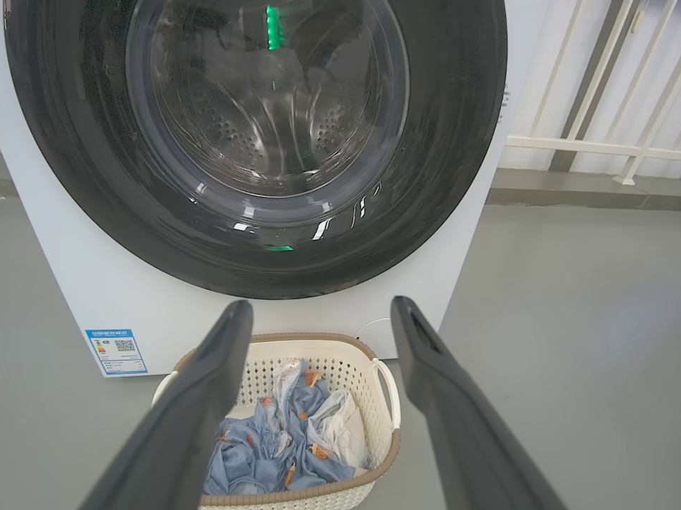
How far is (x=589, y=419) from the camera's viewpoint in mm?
587

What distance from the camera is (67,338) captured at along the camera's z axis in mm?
619

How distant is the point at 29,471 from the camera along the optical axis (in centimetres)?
43.4

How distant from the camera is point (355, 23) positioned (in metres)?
0.34

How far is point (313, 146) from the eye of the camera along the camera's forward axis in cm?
43.7

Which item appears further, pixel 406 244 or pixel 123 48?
pixel 406 244

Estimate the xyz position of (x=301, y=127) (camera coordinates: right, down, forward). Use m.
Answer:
(-0.047, -0.156, 0.423)

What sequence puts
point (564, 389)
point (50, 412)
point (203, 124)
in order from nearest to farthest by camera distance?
point (203, 124) < point (50, 412) < point (564, 389)

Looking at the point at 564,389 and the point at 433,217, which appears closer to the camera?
the point at 433,217

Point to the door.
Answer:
[446, 142]

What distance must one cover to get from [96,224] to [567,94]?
156.5cm

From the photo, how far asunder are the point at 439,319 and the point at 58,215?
0.56m

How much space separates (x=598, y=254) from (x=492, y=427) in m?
1.26

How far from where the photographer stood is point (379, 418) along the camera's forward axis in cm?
45.3

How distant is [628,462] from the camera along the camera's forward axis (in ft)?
1.73

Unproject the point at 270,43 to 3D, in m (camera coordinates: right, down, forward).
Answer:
(-0.074, -0.224, 0.360)

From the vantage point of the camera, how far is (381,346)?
613mm

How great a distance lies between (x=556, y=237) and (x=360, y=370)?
94.7 cm
